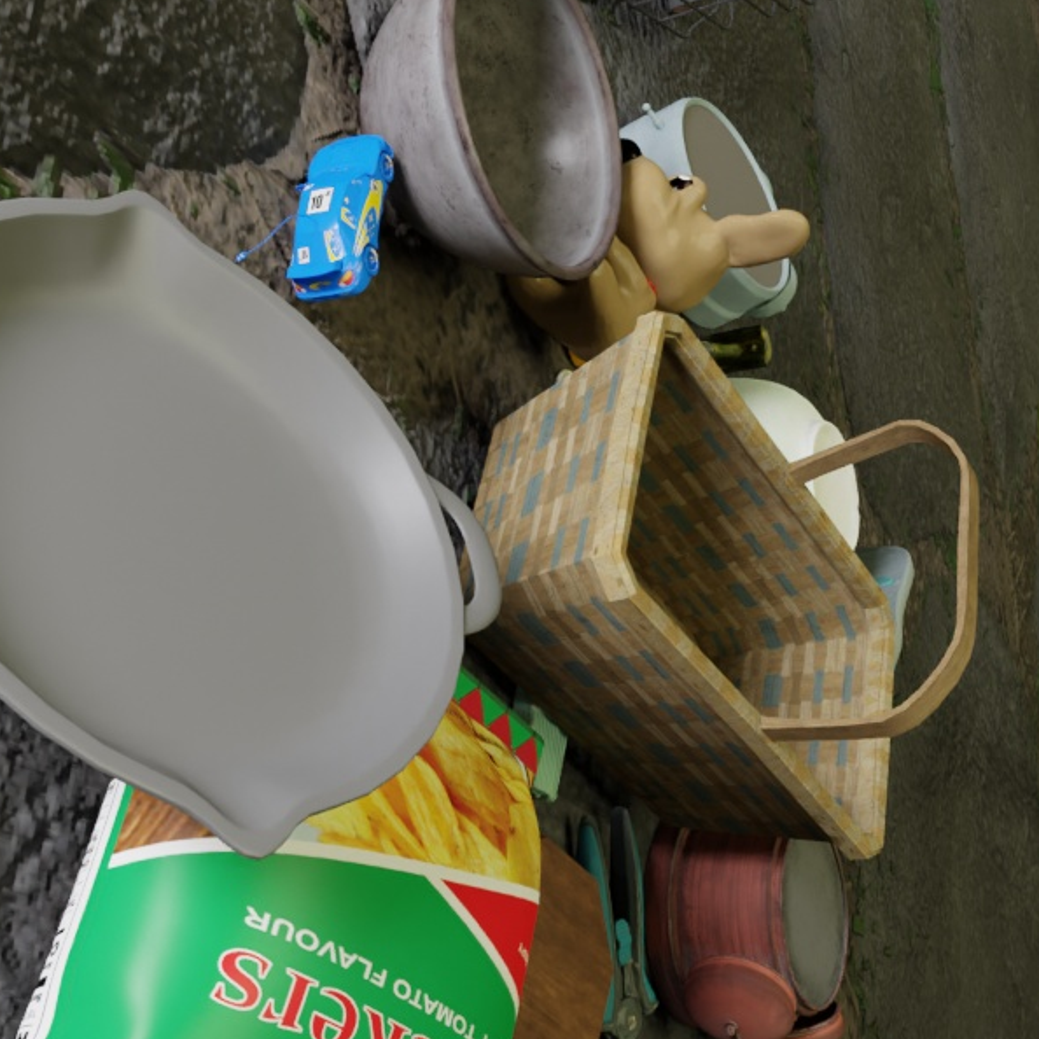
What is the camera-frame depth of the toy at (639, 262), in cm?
76.9
